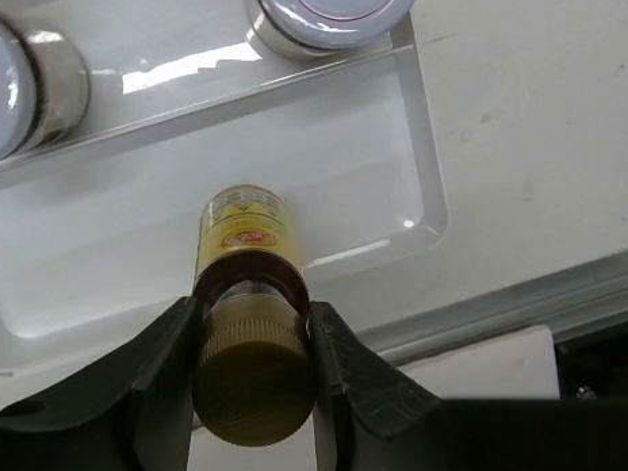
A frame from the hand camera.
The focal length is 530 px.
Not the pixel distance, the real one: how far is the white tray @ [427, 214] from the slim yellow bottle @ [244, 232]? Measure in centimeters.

About 17.4 cm

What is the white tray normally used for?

It is normally used for holding and organising items.

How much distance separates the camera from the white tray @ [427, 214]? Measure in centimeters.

About 32.2 cm

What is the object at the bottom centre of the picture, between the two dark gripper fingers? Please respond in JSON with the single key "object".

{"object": "bottle"}

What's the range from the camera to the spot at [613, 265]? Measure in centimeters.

About 35.1 cm

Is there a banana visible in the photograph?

No, there is no banana visible in the photograph.

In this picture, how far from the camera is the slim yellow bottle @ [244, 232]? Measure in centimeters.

About 17.4 cm

